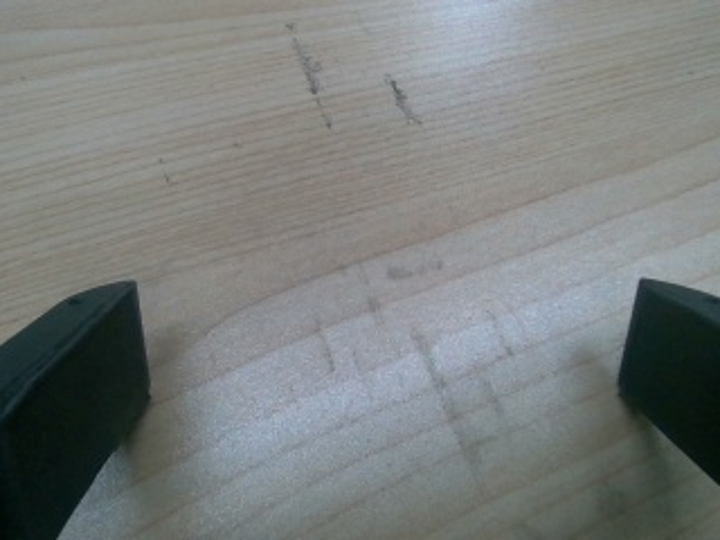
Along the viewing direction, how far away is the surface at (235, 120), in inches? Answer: 5.0 inches
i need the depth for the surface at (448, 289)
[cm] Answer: 10.8 centimetres
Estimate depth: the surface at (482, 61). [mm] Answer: 139 millimetres
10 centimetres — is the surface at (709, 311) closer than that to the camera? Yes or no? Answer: yes
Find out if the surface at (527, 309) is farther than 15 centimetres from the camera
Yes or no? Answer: no
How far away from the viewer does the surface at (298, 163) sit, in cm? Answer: 12.1 centimetres
